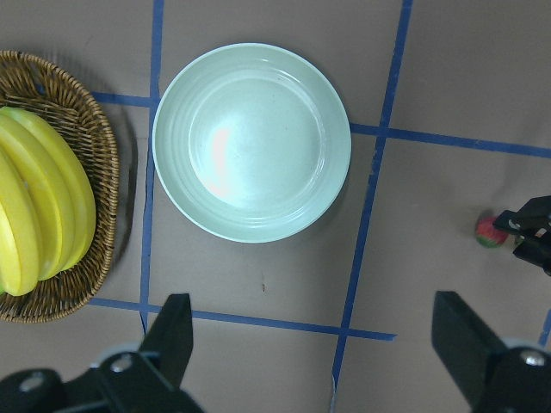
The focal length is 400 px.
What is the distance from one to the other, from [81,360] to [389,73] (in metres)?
0.48

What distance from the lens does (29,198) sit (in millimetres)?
342

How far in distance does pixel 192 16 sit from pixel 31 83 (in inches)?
6.77

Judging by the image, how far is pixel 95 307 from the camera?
471mm

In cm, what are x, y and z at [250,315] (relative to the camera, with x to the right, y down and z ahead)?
(-3.8, 12.9, 47.3)

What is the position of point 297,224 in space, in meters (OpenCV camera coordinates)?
(0.016, 0.020, 0.423)

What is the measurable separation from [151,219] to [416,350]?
0.35 m

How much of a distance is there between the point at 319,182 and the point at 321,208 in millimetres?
27

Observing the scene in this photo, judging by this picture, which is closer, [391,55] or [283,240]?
[391,55]

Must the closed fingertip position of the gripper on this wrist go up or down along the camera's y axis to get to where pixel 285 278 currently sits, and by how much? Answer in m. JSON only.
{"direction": "down", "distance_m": 0.045}

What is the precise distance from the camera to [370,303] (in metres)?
0.47

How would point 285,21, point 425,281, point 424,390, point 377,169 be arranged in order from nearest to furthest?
point 285,21, point 377,169, point 425,281, point 424,390

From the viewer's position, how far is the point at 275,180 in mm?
426

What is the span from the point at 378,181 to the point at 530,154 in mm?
161

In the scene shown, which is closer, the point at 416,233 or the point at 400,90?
the point at 400,90

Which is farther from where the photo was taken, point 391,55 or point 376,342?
point 376,342

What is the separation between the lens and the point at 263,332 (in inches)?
18.83

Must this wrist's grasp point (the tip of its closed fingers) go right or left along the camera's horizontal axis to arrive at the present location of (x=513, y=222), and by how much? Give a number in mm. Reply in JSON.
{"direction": "right", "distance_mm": 191}

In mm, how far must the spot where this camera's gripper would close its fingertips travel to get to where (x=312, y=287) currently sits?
310

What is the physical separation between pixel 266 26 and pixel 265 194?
167 millimetres

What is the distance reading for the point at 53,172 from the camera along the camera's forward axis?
1.198 feet

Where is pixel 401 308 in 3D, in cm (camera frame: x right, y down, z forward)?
(13.9, 12.0, 46.9)

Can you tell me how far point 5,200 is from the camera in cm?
31.8

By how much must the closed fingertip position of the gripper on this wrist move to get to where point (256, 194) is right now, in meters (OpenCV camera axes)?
(-0.039, -0.051, 0.270)

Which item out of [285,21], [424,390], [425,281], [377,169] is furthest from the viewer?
[424,390]

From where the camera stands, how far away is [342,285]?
1.516ft

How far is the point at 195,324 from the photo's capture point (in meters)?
0.48
